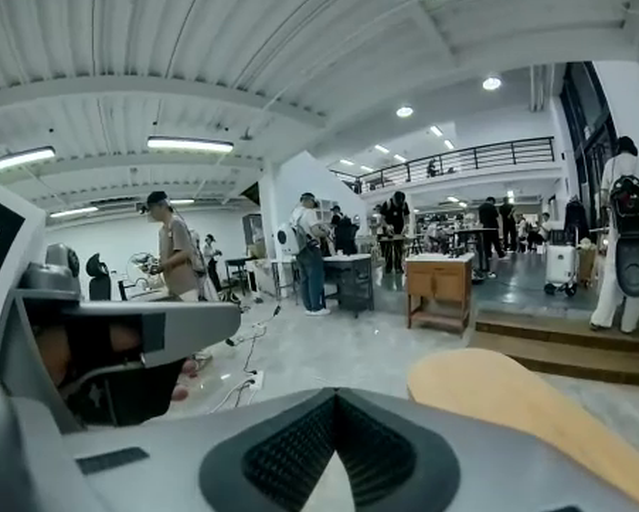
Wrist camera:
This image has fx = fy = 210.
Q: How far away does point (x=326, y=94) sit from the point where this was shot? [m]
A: approximately 2.375m
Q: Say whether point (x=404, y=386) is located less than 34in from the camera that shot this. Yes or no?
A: no
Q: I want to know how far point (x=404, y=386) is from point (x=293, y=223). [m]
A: approximately 2.108m
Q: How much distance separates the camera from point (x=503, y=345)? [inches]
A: approximately 49.1in
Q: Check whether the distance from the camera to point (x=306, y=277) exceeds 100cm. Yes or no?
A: yes
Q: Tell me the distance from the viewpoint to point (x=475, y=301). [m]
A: approximately 1.846m
